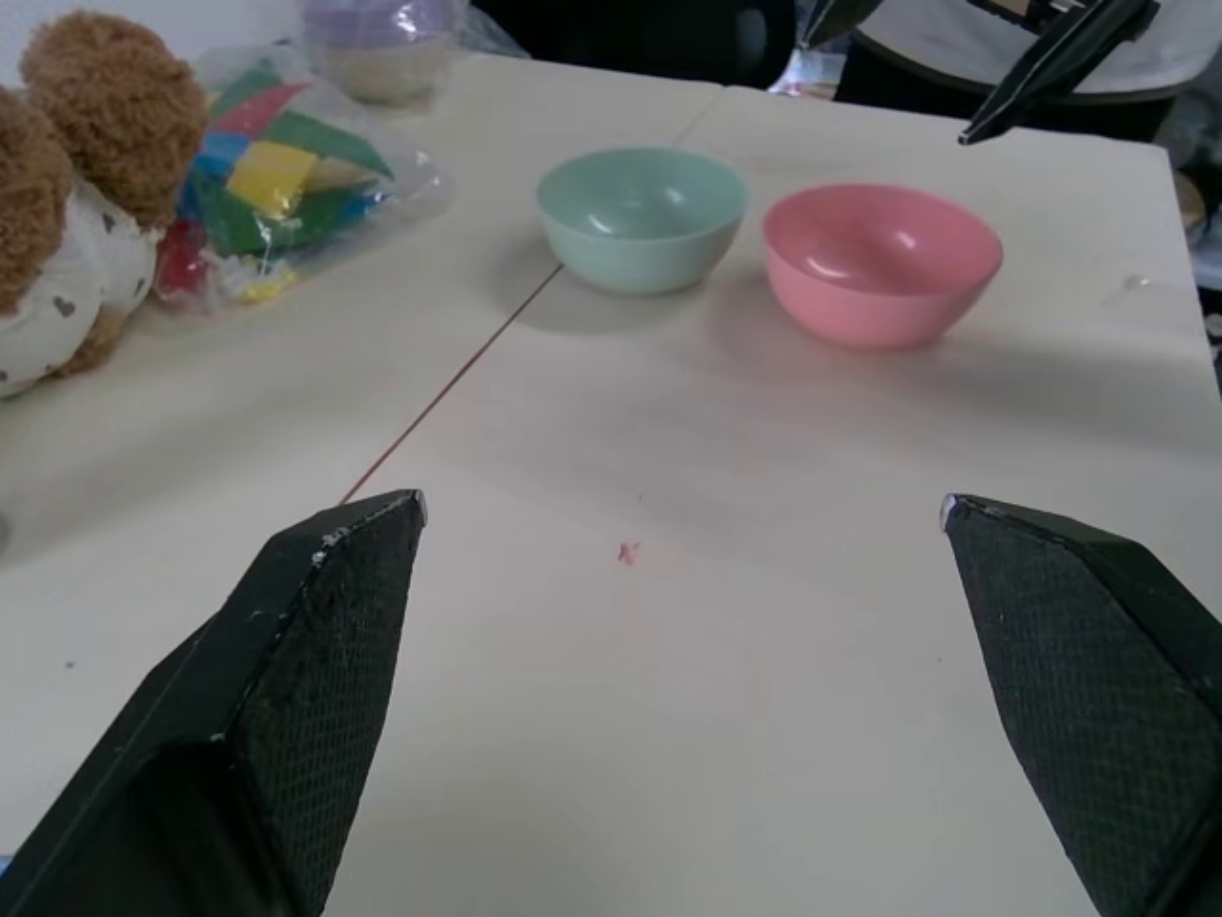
With the least rotation, the arm should get the pink bowl @ (883, 258) off the edge of the image. Should the camera yaw left or right?
Left
Swinging the camera left or right would put the pink bowl @ (883, 258) closer to the centre of view. Which is it?
Right
